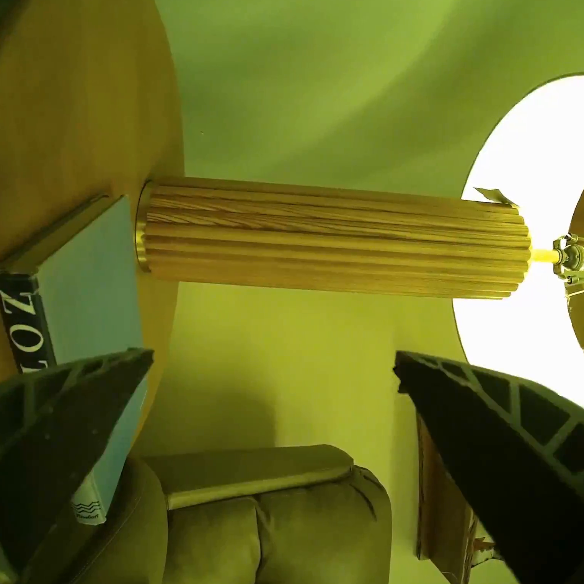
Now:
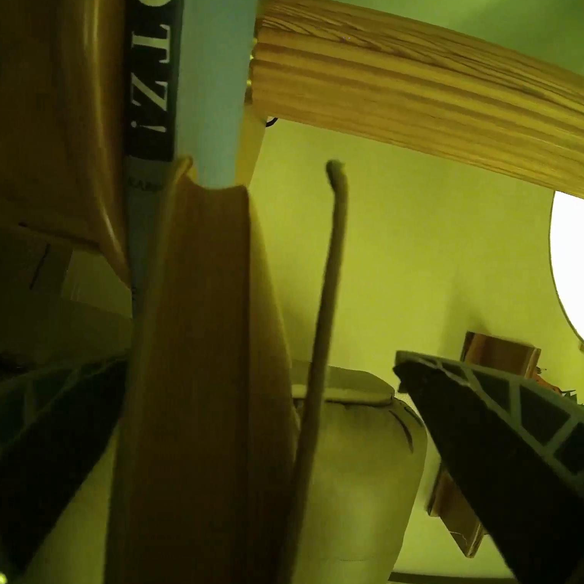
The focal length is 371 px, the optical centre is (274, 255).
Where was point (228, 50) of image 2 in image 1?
[107, 305]
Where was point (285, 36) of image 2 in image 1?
[169, 227]
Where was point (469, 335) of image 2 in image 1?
hidden
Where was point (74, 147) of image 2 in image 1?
hidden
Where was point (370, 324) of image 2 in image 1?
[325, 391]
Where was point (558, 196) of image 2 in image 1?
hidden
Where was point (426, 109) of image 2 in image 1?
[299, 267]
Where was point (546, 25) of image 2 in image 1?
[423, 108]
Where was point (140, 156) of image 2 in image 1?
hidden
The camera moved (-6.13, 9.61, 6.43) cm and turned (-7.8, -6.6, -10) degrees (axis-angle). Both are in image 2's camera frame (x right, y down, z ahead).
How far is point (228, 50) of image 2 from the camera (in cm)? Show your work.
Same point in image 1: (107, 305)
Lens distortion: too large to triangulate
Depth ≈ 20.0 cm
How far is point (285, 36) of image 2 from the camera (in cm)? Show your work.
Same point in image 1: (169, 227)
Lens distortion: too large to triangulate
Depth ≈ 31.0 cm
